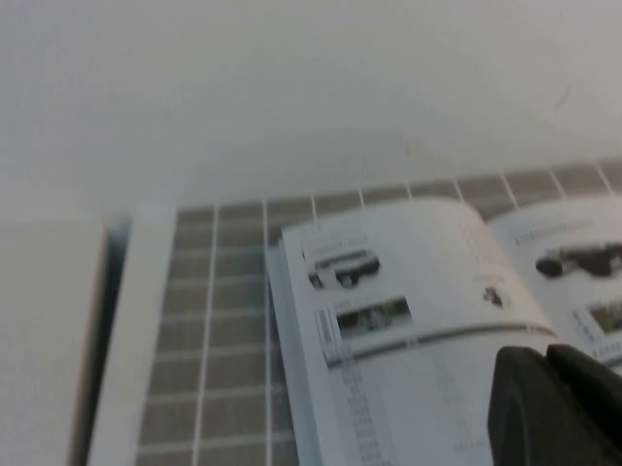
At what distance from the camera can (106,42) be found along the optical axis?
0.495 metres

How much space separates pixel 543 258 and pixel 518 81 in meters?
0.177

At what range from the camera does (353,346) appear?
1.485 ft

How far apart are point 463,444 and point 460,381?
0.152ft

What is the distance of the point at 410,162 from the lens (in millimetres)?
638

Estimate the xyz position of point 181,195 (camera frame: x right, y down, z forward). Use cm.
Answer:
(-13.5, -4.9, 63.1)

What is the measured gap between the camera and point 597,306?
0.493 meters

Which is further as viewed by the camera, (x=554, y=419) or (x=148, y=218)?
(x=148, y=218)

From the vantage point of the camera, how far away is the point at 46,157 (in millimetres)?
572

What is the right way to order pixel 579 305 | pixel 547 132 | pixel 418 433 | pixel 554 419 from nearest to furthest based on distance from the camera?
pixel 554 419, pixel 418 433, pixel 579 305, pixel 547 132

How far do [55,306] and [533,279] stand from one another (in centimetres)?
43.9

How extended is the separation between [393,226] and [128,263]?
0.267m

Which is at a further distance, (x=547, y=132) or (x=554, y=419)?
(x=547, y=132)

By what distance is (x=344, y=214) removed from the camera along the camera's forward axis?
0.638 meters

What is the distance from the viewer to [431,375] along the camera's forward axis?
1.377ft

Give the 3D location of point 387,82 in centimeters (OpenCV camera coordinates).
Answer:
(7.6, -15.1, 55.9)

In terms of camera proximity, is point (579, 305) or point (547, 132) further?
point (547, 132)

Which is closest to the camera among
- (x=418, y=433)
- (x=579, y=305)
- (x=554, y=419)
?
(x=554, y=419)

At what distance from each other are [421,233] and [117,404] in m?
0.296

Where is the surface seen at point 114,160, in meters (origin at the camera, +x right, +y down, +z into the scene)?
(-0.192, -0.080, 0.586)

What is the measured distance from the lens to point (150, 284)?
1.867 feet

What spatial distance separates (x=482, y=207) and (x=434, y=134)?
0.096m

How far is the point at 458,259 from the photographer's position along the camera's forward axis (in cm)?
50.6
